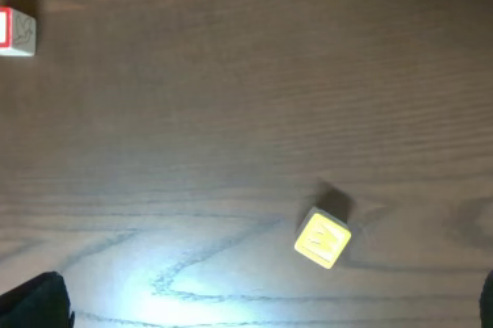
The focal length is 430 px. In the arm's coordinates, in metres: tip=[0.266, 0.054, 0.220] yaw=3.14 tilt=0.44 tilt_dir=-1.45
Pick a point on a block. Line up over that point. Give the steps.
Block: pixel (3, 25)
Where the gripper would land: (288, 196)
Gap right in the image ≈ -0.204 m
Gap up in the image ≈ 0.125 m
Image right, in the arm's axes = (cos(yaw), sin(yaw)) = (cos(3.14), sin(3.14)) = (-1.000, 0.002)
Image up, in the arm's axes = (-sin(yaw), cos(yaw)) = (-0.002, -1.000)
Move = gap right · image right + gap up · image up = -0.204 · (-1.000, 0.002) + 0.125 · (-0.002, -1.000) = (0.204, -0.125) m
Target = tip + move = (0.266, 0.054) + (0.204, -0.125) = (0.470, -0.071) m
Length of the move = √(0.204² + (-0.125)²) = 0.239 m
Already lined up (within 0.02 m)? 0.239 ≥ 0.02, so no
